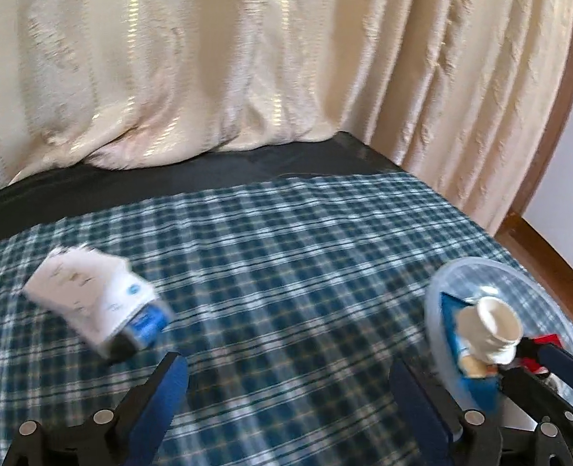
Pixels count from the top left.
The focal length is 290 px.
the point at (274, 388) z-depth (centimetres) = 17.3
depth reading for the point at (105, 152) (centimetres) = 35.4
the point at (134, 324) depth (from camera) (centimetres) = 17.4
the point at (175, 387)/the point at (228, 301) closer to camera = point at (175, 387)
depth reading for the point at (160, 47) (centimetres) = 33.6
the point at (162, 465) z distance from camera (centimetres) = 12.0
